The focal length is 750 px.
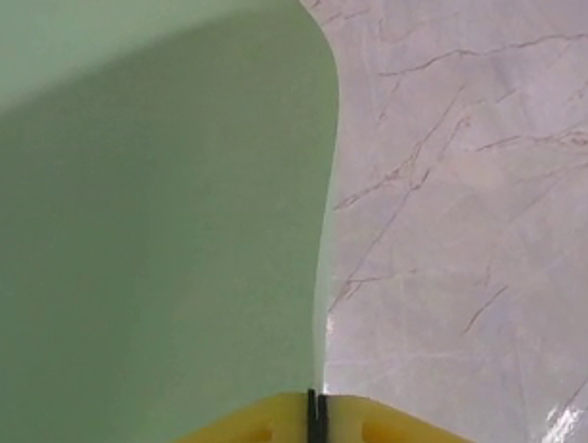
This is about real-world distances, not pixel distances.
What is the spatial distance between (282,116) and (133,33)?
0.034 m

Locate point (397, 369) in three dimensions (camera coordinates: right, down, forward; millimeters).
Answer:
(22, 31, 163)

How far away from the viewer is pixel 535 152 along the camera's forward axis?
194 millimetres

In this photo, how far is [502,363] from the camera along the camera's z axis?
18.2cm

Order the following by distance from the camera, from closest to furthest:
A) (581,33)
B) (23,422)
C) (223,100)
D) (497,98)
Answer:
(23,422), (223,100), (497,98), (581,33)

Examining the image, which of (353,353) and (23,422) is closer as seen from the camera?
(23,422)

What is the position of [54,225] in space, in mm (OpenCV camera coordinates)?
(-39, 0, 123)

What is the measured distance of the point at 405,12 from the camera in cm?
17.0

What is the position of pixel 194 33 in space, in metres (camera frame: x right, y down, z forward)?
(-0.019, -0.035, 0.139)

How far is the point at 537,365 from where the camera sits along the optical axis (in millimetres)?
189

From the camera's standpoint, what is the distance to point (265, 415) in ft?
0.279

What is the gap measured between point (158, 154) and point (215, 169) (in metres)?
0.012

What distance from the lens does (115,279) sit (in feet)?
0.422

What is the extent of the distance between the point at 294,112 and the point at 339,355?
0.164 feet

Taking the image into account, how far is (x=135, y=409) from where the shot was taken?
130 millimetres

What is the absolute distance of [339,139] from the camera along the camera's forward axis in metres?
0.158

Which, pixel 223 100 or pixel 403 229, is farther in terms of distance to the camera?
pixel 403 229

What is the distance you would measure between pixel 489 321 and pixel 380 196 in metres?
0.044

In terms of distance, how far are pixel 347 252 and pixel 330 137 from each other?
0.079 feet

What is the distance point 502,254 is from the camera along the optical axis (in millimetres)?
184

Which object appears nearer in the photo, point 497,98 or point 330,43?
point 330,43

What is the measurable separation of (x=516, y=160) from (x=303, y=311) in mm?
75

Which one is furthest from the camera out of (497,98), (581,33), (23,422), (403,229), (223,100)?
(581,33)
